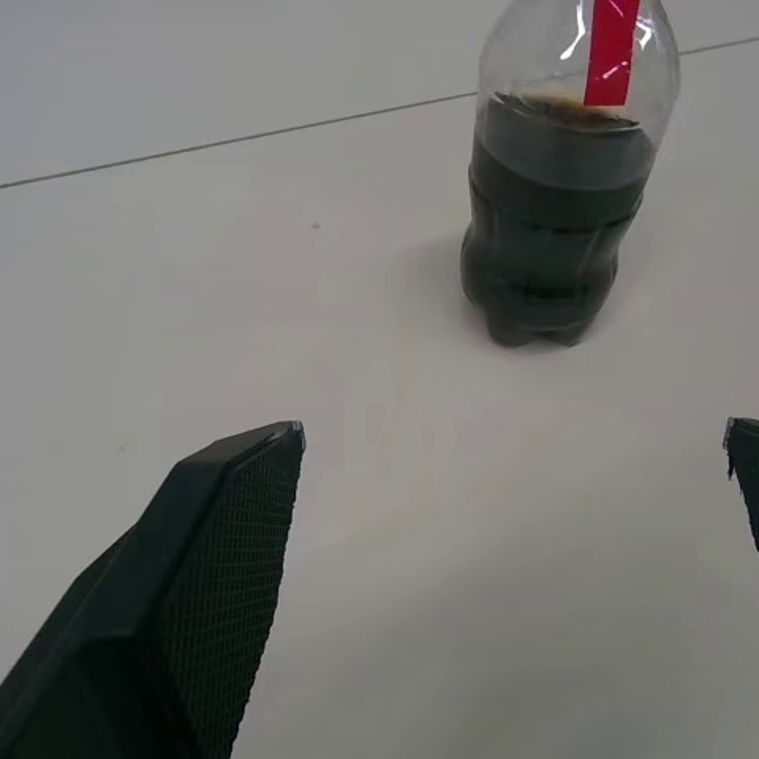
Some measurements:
Quick check: how far is the red label near 612,46 from the bottle near 581,75? (Unit: centimetres) Tell me briefly.
Answer: About 1.0 cm, straight-line.
will need to grip the dark brown cola-like drink near 558,166, how wide is it
(Unit: centimetres) Tell me briefly.
Answer: Roughly 5.1 cm.
what is distance of the bottle near 581,75 to the camera
(Unit: centimetres) Answer in a sentence.
Answer: The bottle near 581,75 sits about 16.7 cm away.
